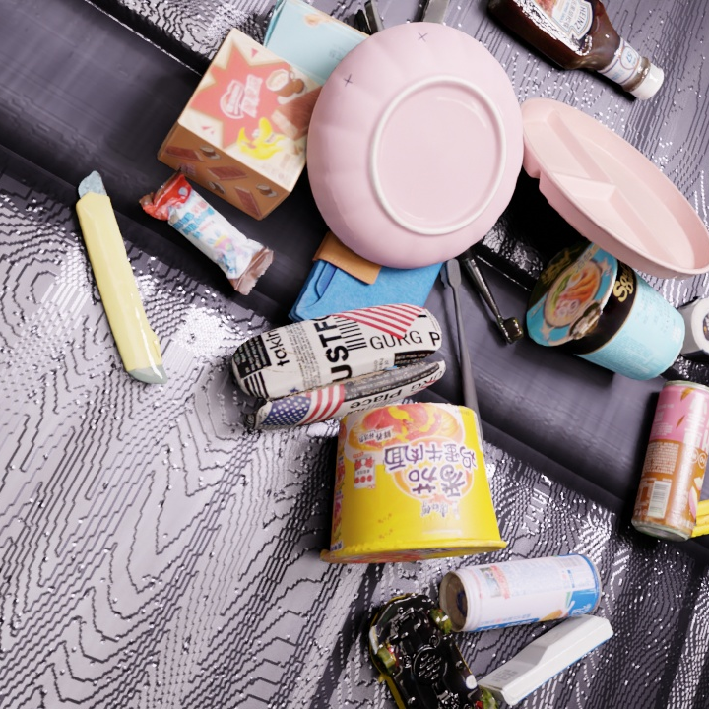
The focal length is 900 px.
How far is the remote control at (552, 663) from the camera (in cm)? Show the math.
Opposite edges: (493, 696), (603, 617)
Actual size across the line of sight ≈ 11.6 cm
Apparent size = √((603 - 493)² + (696 - 617)²) = 135 px
Distance from the camera = focal length · actual size / apparent size = 900 · 11.6 / 135 = 77.3 cm
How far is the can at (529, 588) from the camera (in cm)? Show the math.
Opposite edges: (438, 603), (600, 579)
Actual size across the line of sight ≈ 13.9 cm
Apparent size = √((600 - 438)² + (603 - 579)²) = 164 px
Distance from the camera = focal length · actual size / apparent size = 900 · 13.9 / 164 = 76.3 cm
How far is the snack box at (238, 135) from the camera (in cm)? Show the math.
Opposite edges: (289, 63), (211, 192)
Actual size across the line of sight ≈ 11.7 cm
Apparent size = √((289 - 211)² + (192 - 63)²) = 151 px
Distance from the camera = focal length · actual size / apparent size = 900 · 11.7 / 151 = 69.7 cm
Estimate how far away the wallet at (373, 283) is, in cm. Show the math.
Opposite edges: (306, 278), (438, 277)
Actual size across the line of sight ≈ 11.0 cm
Apparent size = √((438 - 306)² + (278 - 277)²) = 132 px
Distance from the camera = focal length · actual size / apparent size = 900 · 11.0 / 132 = 75.0 cm
